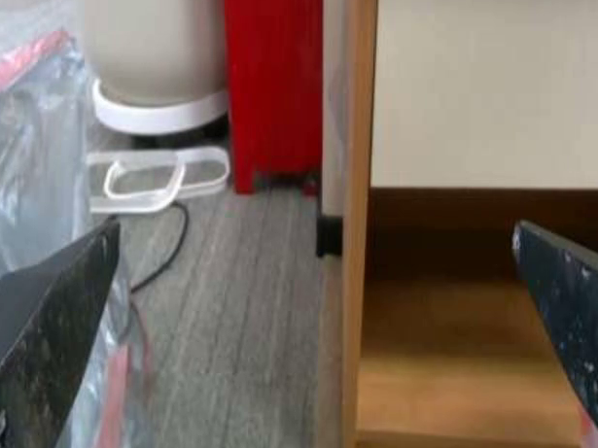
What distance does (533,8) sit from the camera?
0.991ft

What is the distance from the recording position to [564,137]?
338 millimetres

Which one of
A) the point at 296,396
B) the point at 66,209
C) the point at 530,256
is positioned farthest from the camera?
the point at 296,396

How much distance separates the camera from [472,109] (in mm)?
331

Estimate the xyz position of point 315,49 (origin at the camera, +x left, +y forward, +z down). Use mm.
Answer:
(-28, 833, -228)

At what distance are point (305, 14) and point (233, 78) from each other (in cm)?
15.2

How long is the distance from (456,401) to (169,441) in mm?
326

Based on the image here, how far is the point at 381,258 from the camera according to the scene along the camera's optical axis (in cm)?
66.5

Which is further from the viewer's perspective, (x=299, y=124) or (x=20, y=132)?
(x=299, y=124)

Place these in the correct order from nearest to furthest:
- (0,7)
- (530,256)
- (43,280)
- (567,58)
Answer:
(43,280) → (530,256) → (567,58) → (0,7)

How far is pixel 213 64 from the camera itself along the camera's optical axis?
3.301 feet

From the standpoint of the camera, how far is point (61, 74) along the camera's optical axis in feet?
1.883

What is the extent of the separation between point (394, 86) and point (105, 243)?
0.251m

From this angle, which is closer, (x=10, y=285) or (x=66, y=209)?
(x=10, y=285)

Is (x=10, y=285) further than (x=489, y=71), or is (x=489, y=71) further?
(x=489, y=71)

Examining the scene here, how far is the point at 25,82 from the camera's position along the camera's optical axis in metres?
0.543

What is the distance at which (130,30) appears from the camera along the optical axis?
92.4cm

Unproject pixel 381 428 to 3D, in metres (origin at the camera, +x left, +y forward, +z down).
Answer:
(-0.081, 0.476, 0.152)

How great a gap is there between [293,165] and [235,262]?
21.1 centimetres

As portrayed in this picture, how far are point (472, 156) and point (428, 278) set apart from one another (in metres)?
0.303

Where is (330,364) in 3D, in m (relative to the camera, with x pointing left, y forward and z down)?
(-0.040, 0.634, 0.140)

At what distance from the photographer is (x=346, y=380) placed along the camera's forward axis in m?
0.452

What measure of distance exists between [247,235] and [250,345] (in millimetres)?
210
